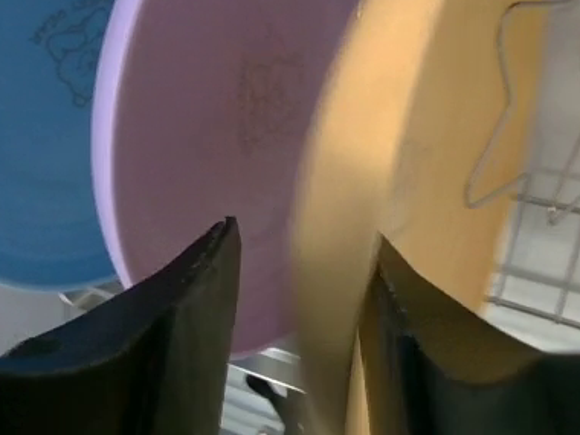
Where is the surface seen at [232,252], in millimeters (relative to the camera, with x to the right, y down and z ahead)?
(-13, 8, 139)

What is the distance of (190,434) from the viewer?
0.333ft

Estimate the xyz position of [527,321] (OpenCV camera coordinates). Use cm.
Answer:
(13.7, 5.9, 34.2)

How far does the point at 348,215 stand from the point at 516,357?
0.050 meters

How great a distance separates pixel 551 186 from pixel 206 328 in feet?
0.820

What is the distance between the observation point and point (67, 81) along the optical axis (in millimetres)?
218

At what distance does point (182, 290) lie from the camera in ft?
0.335

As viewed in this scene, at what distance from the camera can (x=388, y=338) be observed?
0.270 ft

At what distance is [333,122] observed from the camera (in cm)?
11.5

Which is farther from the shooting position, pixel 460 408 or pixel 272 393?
pixel 272 393

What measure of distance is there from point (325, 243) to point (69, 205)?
0.488 ft

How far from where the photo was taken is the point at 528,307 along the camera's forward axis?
336 mm

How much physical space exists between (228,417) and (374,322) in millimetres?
389

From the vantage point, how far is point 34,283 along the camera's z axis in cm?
22.2

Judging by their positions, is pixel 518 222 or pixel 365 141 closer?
pixel 365 141

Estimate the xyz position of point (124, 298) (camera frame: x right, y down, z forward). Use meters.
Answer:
(-0.027, 0.013, 0.100)

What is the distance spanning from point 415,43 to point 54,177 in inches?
6.37

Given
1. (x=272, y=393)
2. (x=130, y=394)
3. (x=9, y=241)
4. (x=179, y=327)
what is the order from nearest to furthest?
(x=130, y=394), (x=179, y=327), (x=9, y=241), (x=272, y=393)

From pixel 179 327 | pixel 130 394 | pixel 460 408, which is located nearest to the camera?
pixel 460 408

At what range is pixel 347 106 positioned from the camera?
0.114 meters

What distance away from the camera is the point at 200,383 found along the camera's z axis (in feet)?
0.355

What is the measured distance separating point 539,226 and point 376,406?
248 mm

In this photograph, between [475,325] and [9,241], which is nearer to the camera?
[475,325]
